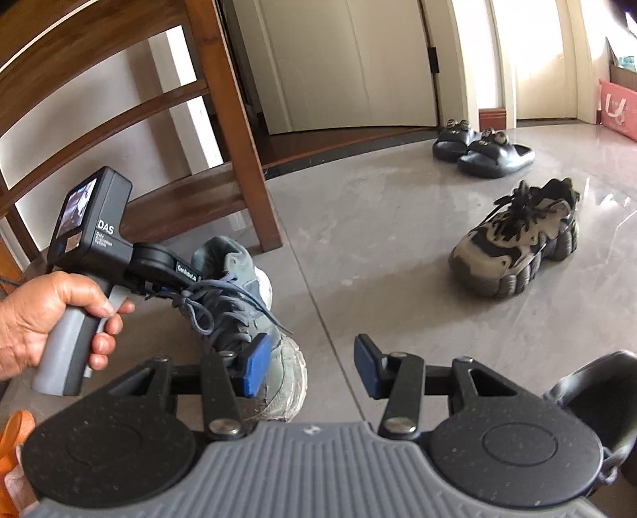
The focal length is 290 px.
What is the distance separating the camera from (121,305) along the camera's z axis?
202 mm

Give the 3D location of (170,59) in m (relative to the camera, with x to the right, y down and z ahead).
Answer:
(-0.319, -0.478, 0.484)

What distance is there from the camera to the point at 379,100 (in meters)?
0.921

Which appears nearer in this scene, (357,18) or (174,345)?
(174,345)

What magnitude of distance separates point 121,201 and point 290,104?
3.671 feet

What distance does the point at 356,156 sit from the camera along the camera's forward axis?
74.6 cm

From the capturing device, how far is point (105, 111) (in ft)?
1.672

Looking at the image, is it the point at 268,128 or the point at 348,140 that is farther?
the point at 268,128

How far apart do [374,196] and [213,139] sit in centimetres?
42.4

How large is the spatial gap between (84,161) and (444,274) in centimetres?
83.8

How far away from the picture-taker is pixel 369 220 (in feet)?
1.565

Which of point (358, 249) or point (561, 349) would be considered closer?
point (561, 349)

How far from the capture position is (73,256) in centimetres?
15.2

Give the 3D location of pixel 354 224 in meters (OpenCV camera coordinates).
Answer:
(0.068, -0.076, 0.475)

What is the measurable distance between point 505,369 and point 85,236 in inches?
14.06

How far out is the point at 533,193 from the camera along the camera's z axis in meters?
0.286

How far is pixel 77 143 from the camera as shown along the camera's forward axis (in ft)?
0.891

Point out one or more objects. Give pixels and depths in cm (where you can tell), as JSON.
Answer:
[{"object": "pink bag", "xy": [619, 107]}, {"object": "tan-and-black chunky sneaker", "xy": [518, 247], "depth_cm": 26.9}, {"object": "dark shoe", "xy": [597, 398]}]
